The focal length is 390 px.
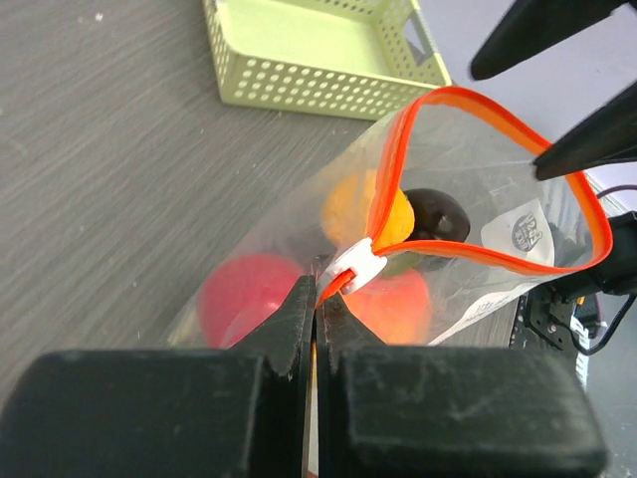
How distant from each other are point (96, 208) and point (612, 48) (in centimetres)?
74.6

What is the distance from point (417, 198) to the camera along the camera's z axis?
0.883 feet

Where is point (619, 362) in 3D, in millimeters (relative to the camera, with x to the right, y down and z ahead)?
(434, 176, 556)

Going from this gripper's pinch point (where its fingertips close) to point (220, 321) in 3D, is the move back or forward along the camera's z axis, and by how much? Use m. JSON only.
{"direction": "forward", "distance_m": 0.073}

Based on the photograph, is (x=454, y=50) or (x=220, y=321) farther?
(x=454, y=50)

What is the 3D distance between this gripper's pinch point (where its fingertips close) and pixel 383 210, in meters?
0.045

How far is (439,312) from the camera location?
0.240m

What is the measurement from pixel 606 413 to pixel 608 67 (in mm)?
522

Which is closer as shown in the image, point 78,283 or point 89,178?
point 78,283

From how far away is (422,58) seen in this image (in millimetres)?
530

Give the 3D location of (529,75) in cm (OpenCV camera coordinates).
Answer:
(36.4, -28.7, 66.9)

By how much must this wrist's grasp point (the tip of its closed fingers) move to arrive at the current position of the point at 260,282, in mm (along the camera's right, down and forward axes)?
(-31, 7, 75)

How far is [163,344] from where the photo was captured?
311 millimetres

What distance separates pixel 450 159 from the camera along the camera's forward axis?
10.08 inches

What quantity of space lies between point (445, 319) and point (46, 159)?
1.124 feet

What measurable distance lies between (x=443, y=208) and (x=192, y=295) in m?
0.217

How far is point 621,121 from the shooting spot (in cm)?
14.2

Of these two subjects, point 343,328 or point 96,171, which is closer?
point 343,328

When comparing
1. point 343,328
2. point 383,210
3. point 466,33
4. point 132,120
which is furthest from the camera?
point 466,33

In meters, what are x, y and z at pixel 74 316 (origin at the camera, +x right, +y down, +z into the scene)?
(-0.185, 0.057, 0.292)

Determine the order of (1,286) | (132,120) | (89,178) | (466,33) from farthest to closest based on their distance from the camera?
(466,33) > (132,120) > (89,178) > (1,286)

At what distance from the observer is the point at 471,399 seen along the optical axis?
0.032 meters

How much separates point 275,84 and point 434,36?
0.423 meters

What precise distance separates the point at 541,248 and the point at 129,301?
0.991 feet

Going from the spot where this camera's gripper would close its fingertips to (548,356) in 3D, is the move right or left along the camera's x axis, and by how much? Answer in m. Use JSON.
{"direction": "right", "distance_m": 0.023}

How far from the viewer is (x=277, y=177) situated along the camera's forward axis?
0.425m

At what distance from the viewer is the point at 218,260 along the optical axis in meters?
0.360
